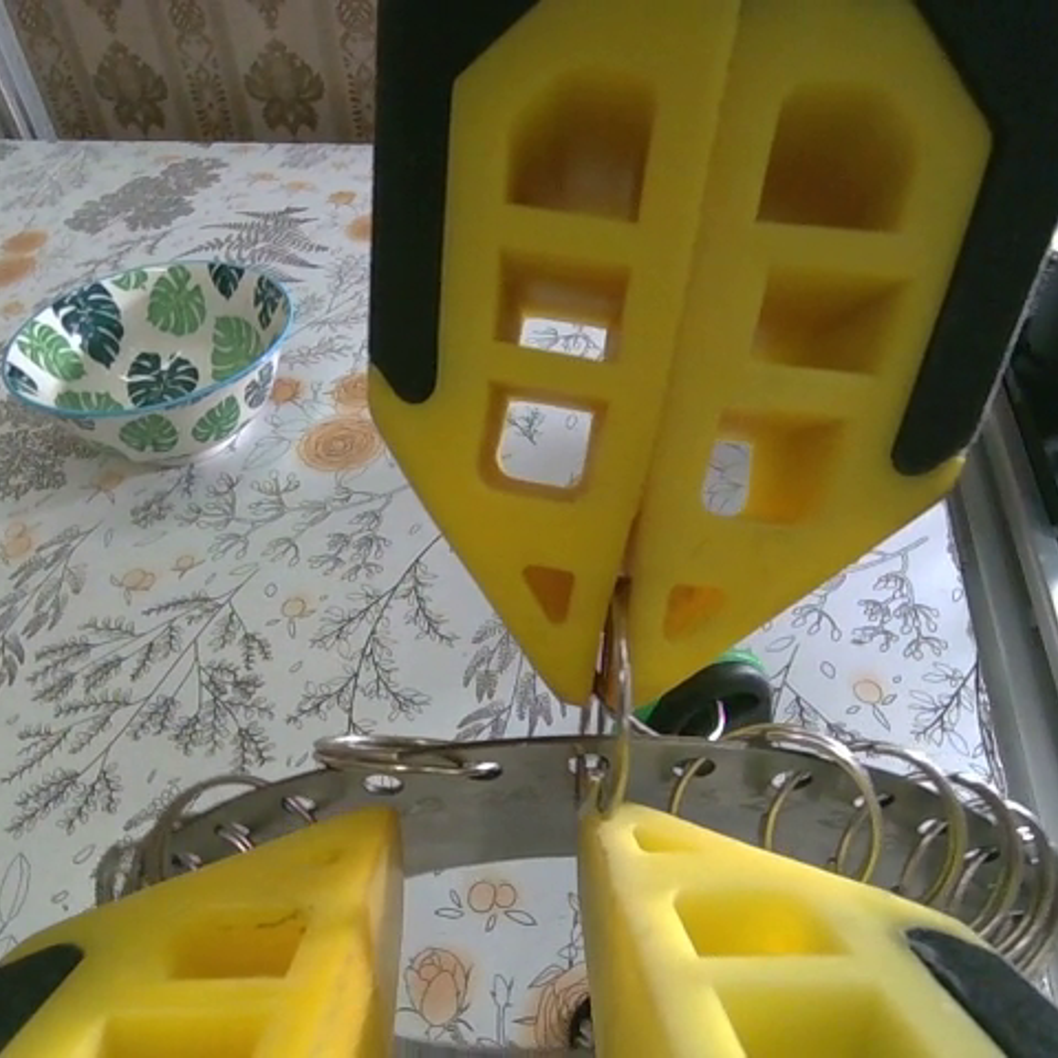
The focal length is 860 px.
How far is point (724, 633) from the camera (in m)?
0.079
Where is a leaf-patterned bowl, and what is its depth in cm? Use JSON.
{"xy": [150, 362], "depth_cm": 41.6}
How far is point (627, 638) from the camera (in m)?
0.081
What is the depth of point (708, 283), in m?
0.067
